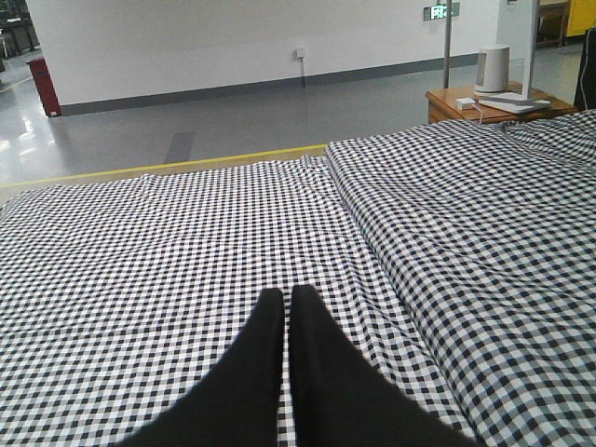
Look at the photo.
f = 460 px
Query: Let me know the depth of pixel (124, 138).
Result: Approximately 3.69 meters
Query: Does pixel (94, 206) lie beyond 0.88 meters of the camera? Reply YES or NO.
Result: YES
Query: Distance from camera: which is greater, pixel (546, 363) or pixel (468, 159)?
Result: Pixel (468, 159)
